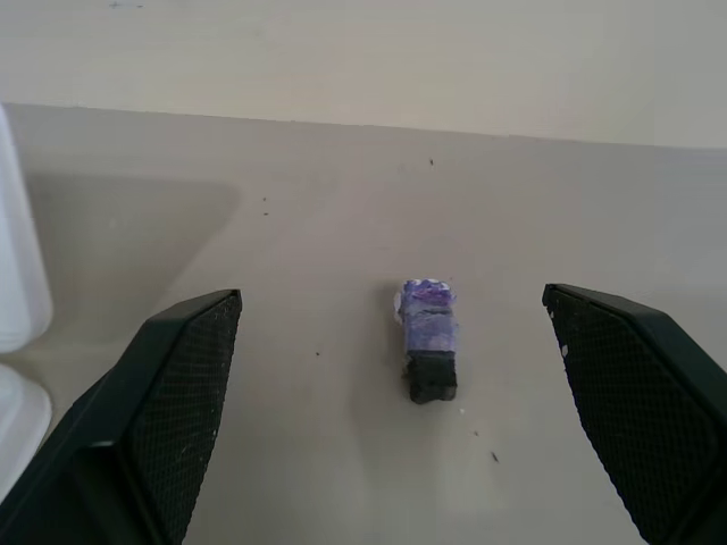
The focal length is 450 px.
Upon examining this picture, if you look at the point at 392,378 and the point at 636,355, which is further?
the point at 392,378

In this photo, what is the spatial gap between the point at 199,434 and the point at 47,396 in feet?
0.368

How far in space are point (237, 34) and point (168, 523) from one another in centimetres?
33.7

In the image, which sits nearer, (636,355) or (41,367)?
(636,355)

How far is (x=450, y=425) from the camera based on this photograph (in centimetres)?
15.4

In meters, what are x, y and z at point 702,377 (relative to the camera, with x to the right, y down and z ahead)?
(0.048, 0.015, 0.062)

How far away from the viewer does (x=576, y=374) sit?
0.292ft

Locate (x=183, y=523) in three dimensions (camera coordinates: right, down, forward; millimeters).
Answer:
(-27, 39, 69)

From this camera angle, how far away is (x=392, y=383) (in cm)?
16.4

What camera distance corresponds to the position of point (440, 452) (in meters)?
0.149

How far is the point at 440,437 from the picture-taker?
5.97 inches

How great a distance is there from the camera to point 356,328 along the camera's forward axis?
177 millimetres

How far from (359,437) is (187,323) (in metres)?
0.096

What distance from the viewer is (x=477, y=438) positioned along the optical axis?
15.0 cm

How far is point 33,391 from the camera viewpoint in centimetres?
15.4

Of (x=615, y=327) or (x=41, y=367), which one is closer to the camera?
(x=615, y=327)

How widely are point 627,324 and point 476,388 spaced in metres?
0.094

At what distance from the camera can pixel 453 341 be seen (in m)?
0.164

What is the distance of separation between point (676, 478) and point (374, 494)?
3.78 inches

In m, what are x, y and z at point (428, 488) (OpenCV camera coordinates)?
(0.023, 0.069, 0.142)
